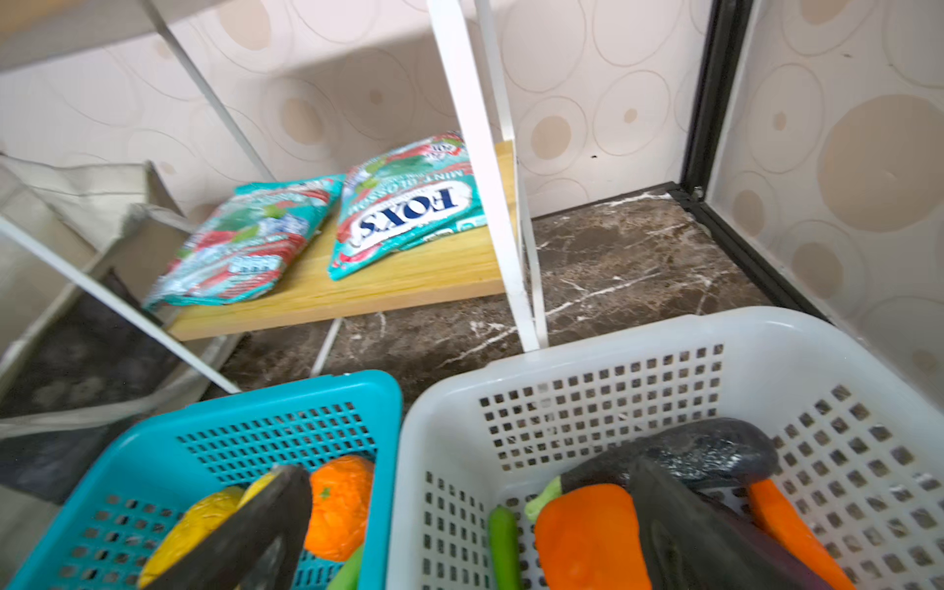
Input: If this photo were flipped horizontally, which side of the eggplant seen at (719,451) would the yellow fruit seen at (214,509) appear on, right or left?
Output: right
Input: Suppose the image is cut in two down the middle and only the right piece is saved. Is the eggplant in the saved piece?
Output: yes
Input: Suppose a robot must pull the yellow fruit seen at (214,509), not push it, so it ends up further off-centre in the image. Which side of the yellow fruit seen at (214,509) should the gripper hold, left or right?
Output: left
